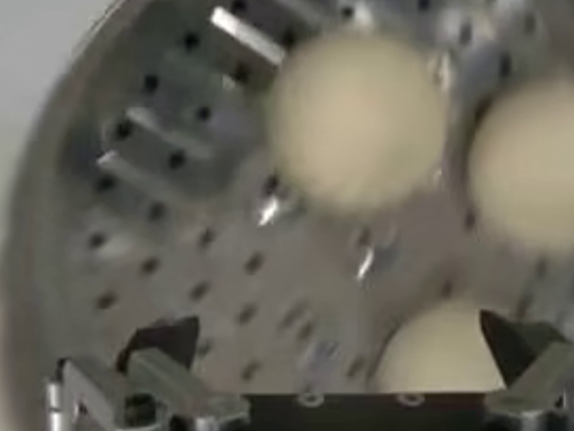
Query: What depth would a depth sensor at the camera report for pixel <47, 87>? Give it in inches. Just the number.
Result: 16.2
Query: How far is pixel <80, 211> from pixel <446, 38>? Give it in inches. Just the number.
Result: 6.9
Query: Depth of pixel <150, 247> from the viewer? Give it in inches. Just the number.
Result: 11.9
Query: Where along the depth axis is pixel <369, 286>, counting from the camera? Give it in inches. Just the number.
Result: 13.0
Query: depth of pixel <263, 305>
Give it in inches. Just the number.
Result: 12.6
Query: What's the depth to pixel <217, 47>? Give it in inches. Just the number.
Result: 11.2
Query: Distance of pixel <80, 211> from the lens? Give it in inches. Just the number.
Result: 11.3
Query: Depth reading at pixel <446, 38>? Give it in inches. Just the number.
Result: 12.0
